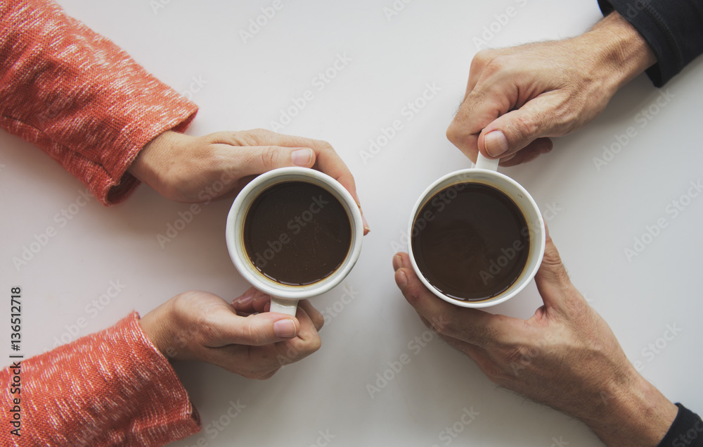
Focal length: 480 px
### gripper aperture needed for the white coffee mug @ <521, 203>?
It's about 87 mm across.

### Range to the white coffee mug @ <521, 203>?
Close to 315 mm.

